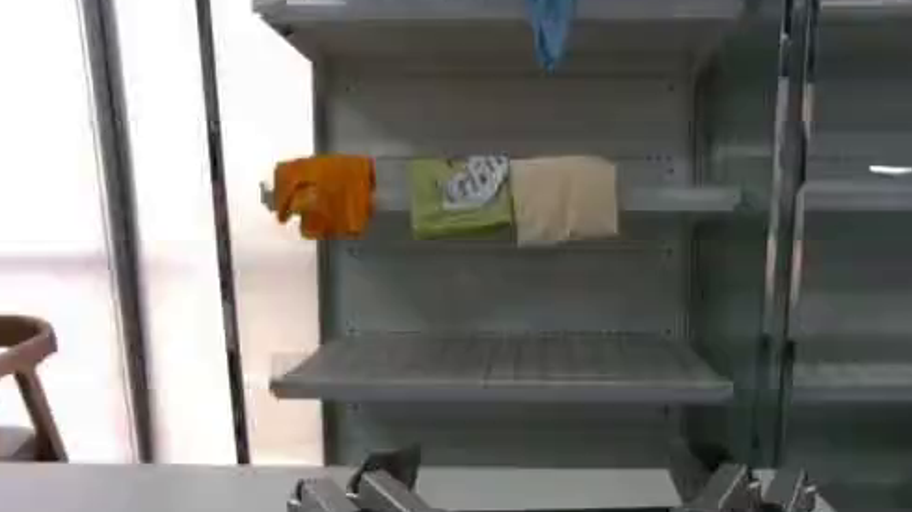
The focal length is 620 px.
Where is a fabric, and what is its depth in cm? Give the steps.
Location: (564, 187)
Edges: (513, 203), (614, 196)
Apparent span = sqrt((614 - 513)**2 + (203 - 196)**2) = 101 px
Real span ~ 18.3 cm
Depth = focal length * real span / apparent span = 620 * 18.3 / 101 = 112.3 cm
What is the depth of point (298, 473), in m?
0.65
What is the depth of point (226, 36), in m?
1.65
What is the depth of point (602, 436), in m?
1.55
